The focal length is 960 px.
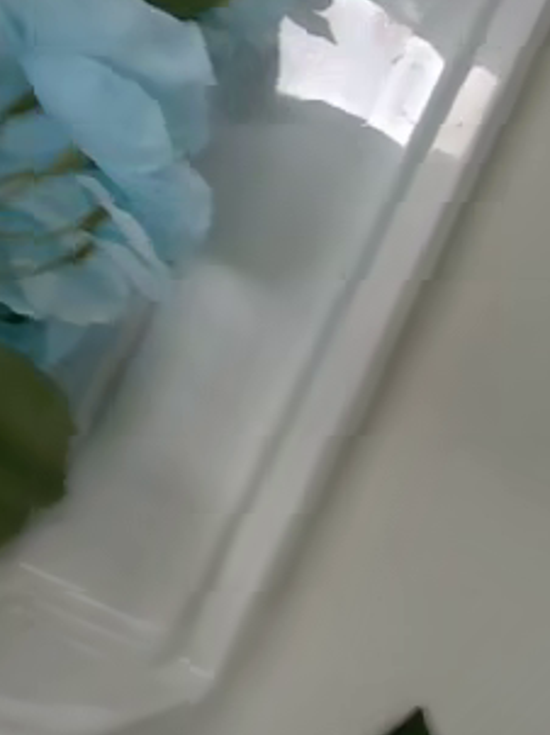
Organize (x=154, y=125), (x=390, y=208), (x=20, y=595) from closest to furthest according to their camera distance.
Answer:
(x=154, y=125) < (x=20, y=595) < (x=390, y=208)

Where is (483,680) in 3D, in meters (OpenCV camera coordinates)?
(0.067, 0.101, 0.298)

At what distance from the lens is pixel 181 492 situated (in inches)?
11.72

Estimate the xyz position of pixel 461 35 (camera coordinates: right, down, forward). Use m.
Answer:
(0.061, -0.109, 0.320)

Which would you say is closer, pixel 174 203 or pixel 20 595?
pixel 174 203

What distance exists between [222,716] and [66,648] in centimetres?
6.4

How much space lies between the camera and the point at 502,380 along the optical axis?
31.1 cm

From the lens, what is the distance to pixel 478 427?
0.309 metres

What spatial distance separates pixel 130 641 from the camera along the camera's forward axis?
0.297 metres

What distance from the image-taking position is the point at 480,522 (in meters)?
0.305

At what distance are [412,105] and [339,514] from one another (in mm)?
135

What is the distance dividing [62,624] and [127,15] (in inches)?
6.57

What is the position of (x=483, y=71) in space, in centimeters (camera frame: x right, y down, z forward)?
(6.1, -8.6, 28.3)

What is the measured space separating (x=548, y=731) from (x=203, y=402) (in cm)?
15.3

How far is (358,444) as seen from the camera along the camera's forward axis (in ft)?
1.013

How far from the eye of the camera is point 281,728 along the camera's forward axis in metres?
0.297

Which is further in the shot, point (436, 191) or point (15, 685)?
point (436, 191)

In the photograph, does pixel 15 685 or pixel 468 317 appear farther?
pixel 468 317

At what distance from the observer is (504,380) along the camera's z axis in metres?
0.311

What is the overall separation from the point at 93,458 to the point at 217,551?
0.158 ft

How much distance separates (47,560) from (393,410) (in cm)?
11.9

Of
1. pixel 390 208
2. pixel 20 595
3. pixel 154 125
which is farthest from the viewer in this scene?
pixel 390 208

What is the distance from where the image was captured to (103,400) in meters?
0.301
